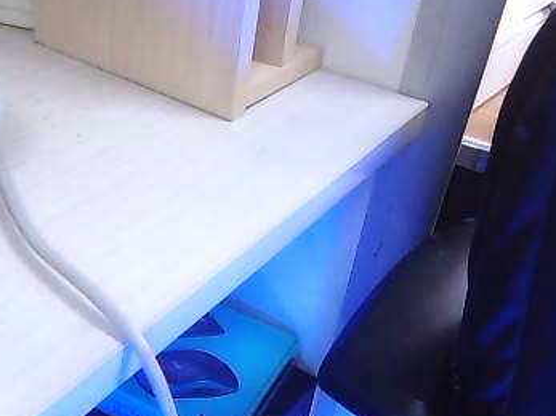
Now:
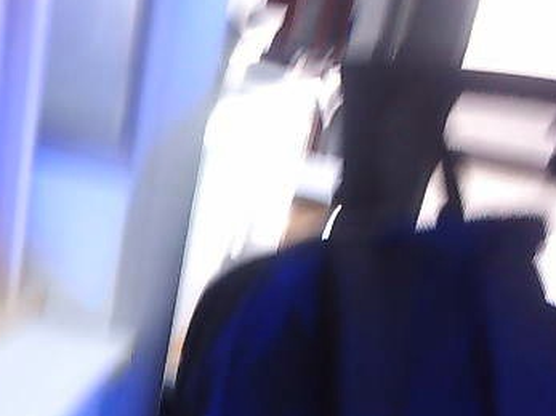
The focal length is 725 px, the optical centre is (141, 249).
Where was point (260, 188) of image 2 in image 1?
out of view
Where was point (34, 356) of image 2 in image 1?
[311, 112]
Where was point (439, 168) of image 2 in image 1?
out of view
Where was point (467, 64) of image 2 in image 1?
out of view
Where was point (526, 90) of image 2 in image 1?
out of view
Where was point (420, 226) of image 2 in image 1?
out of view
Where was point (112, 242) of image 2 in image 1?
out of view
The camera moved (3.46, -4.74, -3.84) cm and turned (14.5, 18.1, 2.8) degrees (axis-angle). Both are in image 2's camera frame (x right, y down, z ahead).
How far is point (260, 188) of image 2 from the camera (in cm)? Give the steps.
Same point in image 1: out of view, so can't triangulate
Depth by eye: about 84.5 cm
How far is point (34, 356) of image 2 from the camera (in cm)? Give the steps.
Same point in image 1: (311, 112)
Lens distortion: small
With the camera's turn undone = (311, 112) rotated by (-14.5, -18.1, -2.8) degrees = (75, 297)
Shift in y = 297 - 356 = -59 px
Pixels from centre = 297 - 249 = 48 px
Depth = (focal length * move down - pixels from centre * move ahead) / shift = (725 * (-4.74) - 48 * (-3.84)) / (-59) = (-3436.5 - (-184.32)) / (-59) = -3252.18 / (-59) = 55.1 cm
